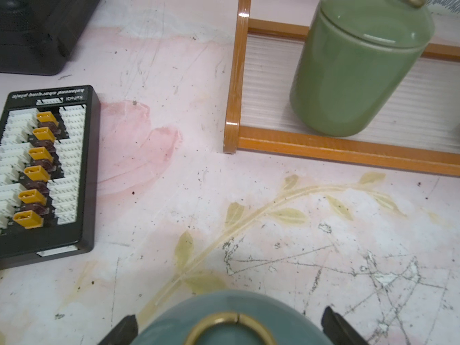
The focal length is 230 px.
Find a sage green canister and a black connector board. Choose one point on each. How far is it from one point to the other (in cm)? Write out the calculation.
Sage green canister: at (368, 40), depth: about 13.3 cm
Black connector board: at (32, 213), depth: about 14.2 cm
Offset in the image plane: about 22.5 cm
Depth offset = 14.2 - 13.3 = 0.9 cm
Distance = sqrt(offset in the image plane^2 + depth offset^2) = sqrt(22.5^2 + 0.9^2) = 22.5 cm
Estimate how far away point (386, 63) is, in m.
0.140
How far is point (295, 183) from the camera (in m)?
0.194
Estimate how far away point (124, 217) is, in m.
0.169
